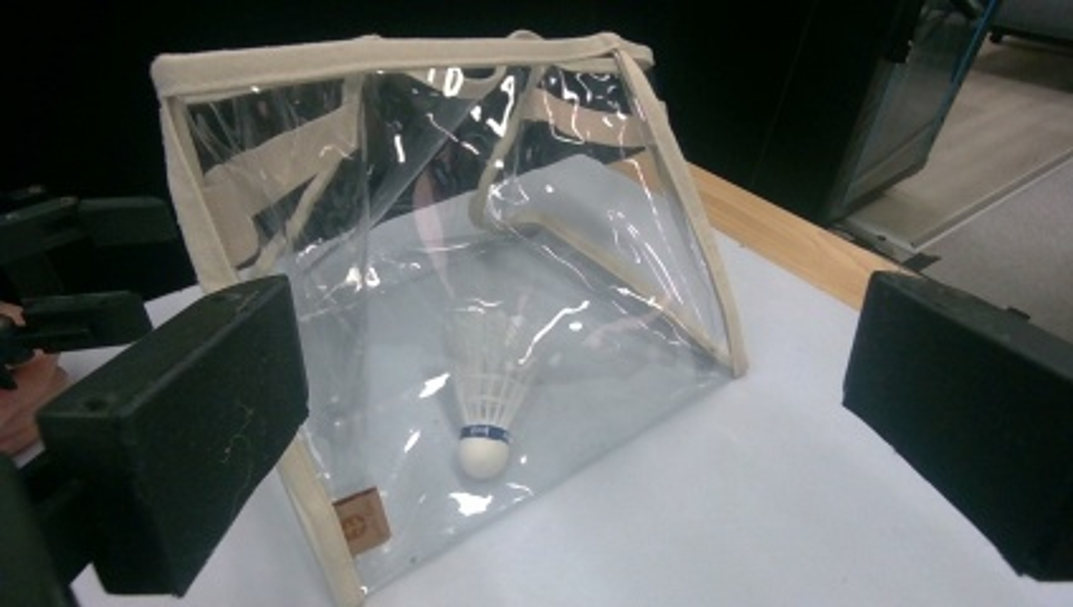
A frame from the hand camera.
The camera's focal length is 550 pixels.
Estimate the width of the white shuttlecock: is it above 0.055 m?
[A] Yes
[B] No
B
With respect to the white shuttlecock seen at (494, 365), what is the relative position of the bag seen at (411, 170) along the camera's left/right, up/down and forward/back axes?
[A] left: 0.05 m, down: 0.12 m, forward: 0.01 m
[B] right: 0.05 m, up: 0.12 m, forward: 0.01 m
[C] left: 0.05 m, up: 0.12 m, forward: 0.01 m
[D] right: 0.05 m, down: 0.12 m, forward: 0.01 m
C
